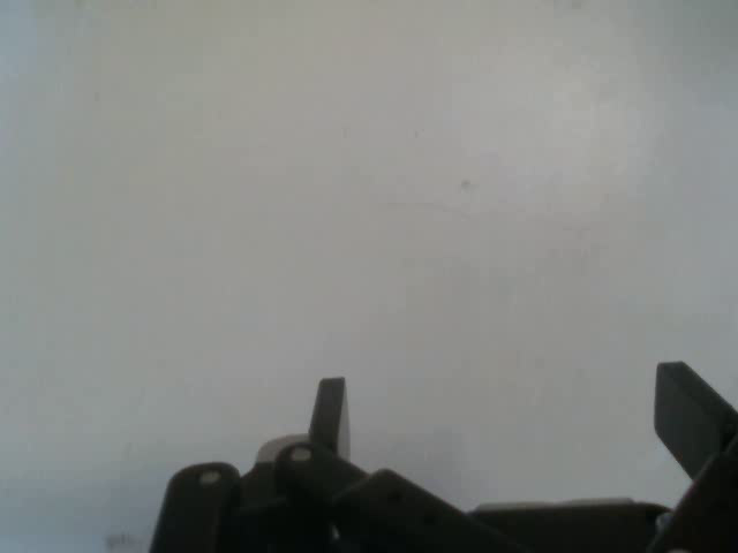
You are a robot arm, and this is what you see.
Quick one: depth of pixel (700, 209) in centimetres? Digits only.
33.7

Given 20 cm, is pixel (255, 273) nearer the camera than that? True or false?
false

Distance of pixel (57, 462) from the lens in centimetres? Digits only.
32.6

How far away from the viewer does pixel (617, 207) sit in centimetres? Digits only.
33.6

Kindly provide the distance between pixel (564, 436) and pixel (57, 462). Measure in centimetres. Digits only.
23.8

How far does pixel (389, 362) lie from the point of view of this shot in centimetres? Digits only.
33.2

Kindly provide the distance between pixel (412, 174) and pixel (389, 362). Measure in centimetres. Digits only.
9.0

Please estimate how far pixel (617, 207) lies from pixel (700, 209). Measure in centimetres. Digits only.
4.0

